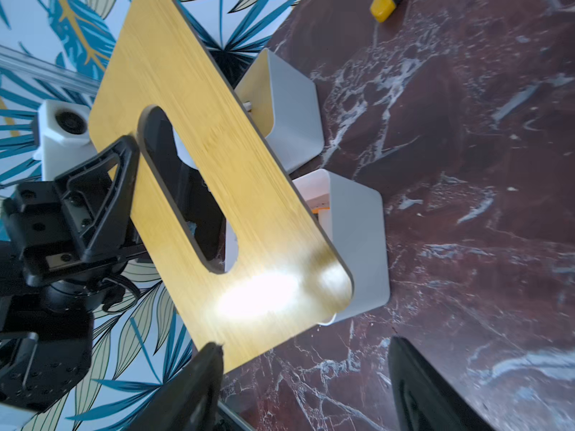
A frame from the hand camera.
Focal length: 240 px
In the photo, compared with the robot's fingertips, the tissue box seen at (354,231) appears higher.
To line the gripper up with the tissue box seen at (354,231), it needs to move 0.045 metres to the right.
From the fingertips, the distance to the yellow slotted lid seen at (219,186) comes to 0.090 metres.
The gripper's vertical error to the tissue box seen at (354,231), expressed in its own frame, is 0.029 metres down.
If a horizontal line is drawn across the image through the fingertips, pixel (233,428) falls below it.
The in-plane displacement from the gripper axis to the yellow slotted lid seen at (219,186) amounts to 0.049 metres to the left and 0.039 metres up.
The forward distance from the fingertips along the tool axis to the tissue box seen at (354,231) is 0.135 metres.
